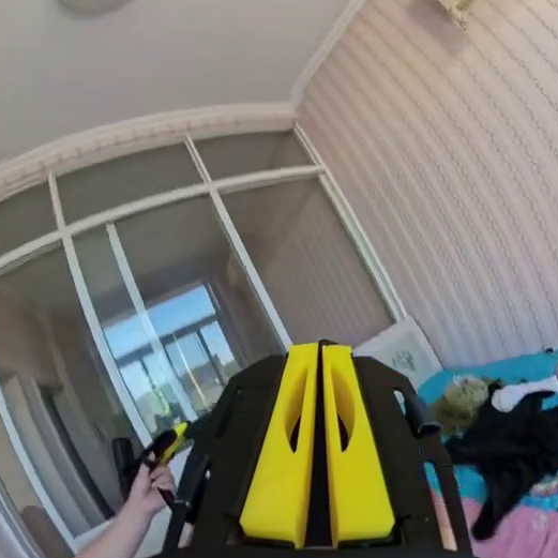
**Which sits further from the lens, the surface at x=464, y=102 or the surface at x=364, y=299?
(A) the surface at x=364, y=299
(B) the surface at x=464, y=102**
A

**Depth estimate for the surface at x=360, y=242, please.
(A) 4.5 m
(B) 2.2 m
(C) 3.1 m**
B

**The surface at x=184, y=308 is less than 1.3 m from camera, true?
(A) Yes
(B) No**
B

**Find how much deeper the surface at x=360, y=301 is than the surface at x=216, y=277 in this image.
(A) 0.7 m
(B) 0.3 m**
B

**Has the surface at x=179, y=359 got more than 3.2 m of space between it and the camera?
(A) Yes
(B) No**
B

**how far between the surface at x=364, y=299 and the surface at x=184, y=308
(A) 1.2 m
(B) 0.6 m
(C) 0.3 m
(D) 0.2 m**
A

